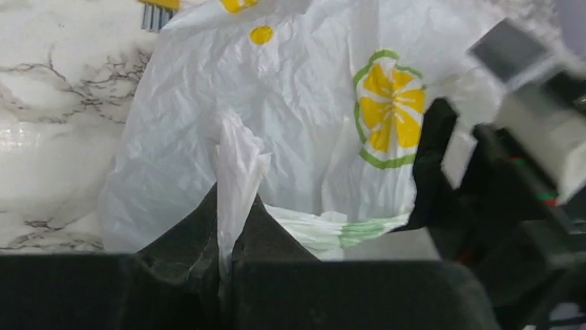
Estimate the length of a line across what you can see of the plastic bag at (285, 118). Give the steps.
True size ≈ 16.4 cm
Opposite edges: (150, 62), (411, 170)
Size in the image = sqrt((411 - 150)^2 + (170 - 62)^2) = 282 px
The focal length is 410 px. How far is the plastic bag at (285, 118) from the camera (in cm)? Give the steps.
Depth = focal length * true size / size in the image = 410 * 16.4 / 282 = 23.8 cm
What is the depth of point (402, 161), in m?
0.203
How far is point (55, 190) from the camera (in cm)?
28.4
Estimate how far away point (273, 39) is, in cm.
24.0
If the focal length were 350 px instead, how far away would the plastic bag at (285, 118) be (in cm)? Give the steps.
Depth = focal length * true size / size in the image = 350 * 16.4 / 282 = 20.4 cm
